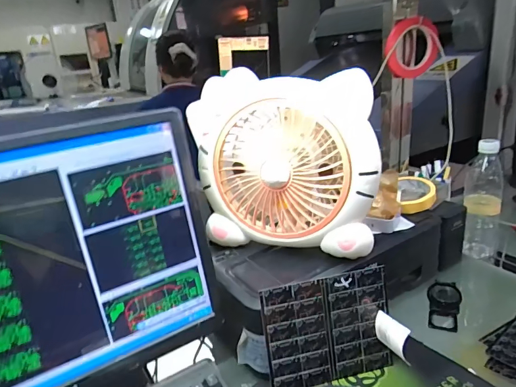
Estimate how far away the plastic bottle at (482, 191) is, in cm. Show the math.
Edge pixels: (487, 138), (478, 259)
Real size: about 23.8 cm
Size in pixels = sqrt((487 - 478)^2 + (259 - 138)^2) = 121 px
Focal length: about 390 px
Depth = focal length * real size / size in pixels = 390 * 23.8 / 121 = 76.7 cm
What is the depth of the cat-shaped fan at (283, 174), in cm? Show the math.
Edge pixels: (198, 163), (381, 163)
Real size: about 26.5 cm
Size in pixels = 381 - 198 = 183 px
Depth = focal length * real size / size in pixels = 390 * 26.5 / 183 = 56.5 cm
